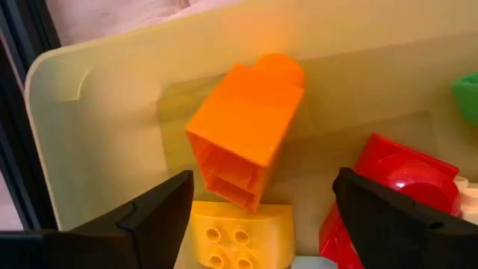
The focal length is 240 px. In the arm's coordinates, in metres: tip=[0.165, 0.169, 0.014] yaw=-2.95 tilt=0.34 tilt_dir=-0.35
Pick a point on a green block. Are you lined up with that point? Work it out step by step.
Green block: at (465, 85)
Going straight down, the gripper lands at: (263, 179)
Offset right in the image ≈ 0.080 m
Offset up in the image ≈ 0.040 m
Image right, in the arm's axes = (cos(yaw), sin(yaw)) = (cos(-2.95), sin(-2.95)) = (-0.982, -0.190)
Image up, in the arm's axes = (-sin(yaw), cos(yaw)) = (0.190, -0.982)
Move = offset right * image right + offset up * image up = 0.080 * (-0.982, -0.190) + 0.040 * (0.190, -0.982) = (-0.071, -0.054) m
Target = tip + move = (0.165, 0.169) + (-0.071, -0.054) = (0.094, 0.115) m
Distance to move = sqrt((-0.071)^2 + (-0.054)^2) = 0.089 m
Lined up (within 0.02 m)? 0.089 >= 0.02, so no
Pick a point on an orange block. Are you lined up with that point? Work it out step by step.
Orange block: at (236, 128)
Going straight down, the gripper lands at: (263, 179)
Offset right in the image ≈ -0.006 m
Offset up in the image ≈ 0.026 m
Image right, in the arm's axes = (cos(yaw), sin(yaw)) = (cos(-2.95), sin(-2.95)) = (-0.982, -0.190)
Image up, in the arm's axes = (-sin(yaw), cos(yaw)) = (0.190, -0.982)
Move = offset right * image right + offset up * image up = -0.006 * (-0.982, -0.190) + 0.026 * (0.190, -0.982) = (0.011, -0.024) m
Target = tip + move = (0.165, 0.169) + (0.011, -0.024) = (0.176, 0.145) m
Distance to move = sqrt(0.011^2 + (-0.024)^2) = 0.026 m
Lined up (within 0.02 m)? 0.026 >= 0.02, so no
